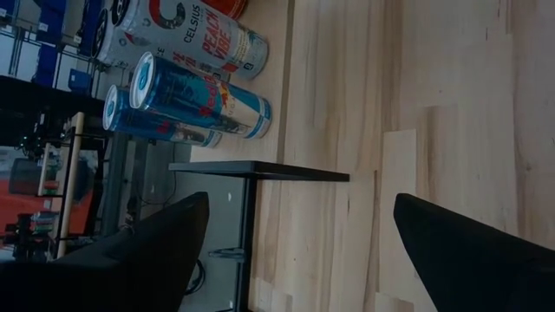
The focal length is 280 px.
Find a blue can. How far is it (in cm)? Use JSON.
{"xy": [186, 96], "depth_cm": 24.3}
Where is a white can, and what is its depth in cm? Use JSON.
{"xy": [179, 24], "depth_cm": 25.3}
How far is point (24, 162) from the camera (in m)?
2.91
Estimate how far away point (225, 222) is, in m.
0.58
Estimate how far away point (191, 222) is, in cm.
8.9
